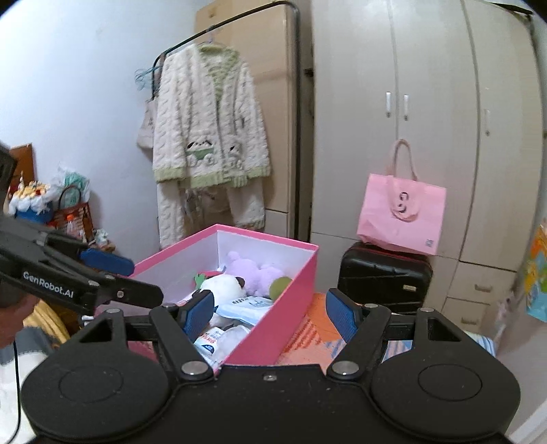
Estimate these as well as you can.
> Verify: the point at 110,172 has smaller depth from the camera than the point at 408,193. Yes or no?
no
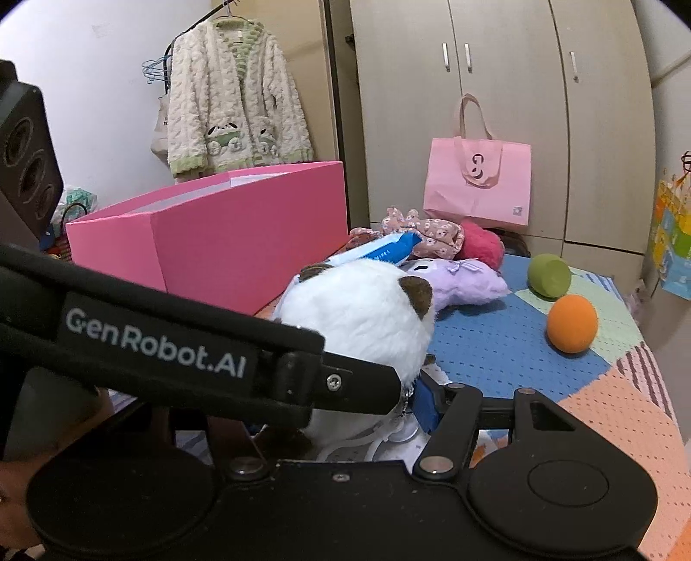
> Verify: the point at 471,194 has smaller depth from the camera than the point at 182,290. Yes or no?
no
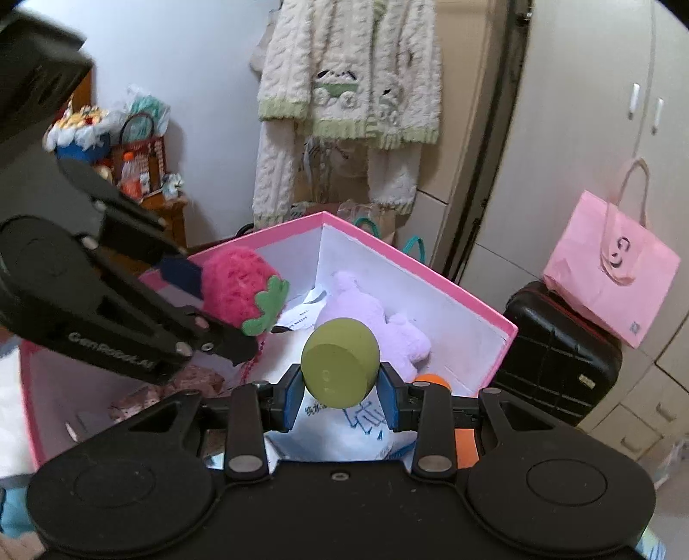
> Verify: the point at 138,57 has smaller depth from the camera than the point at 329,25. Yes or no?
no
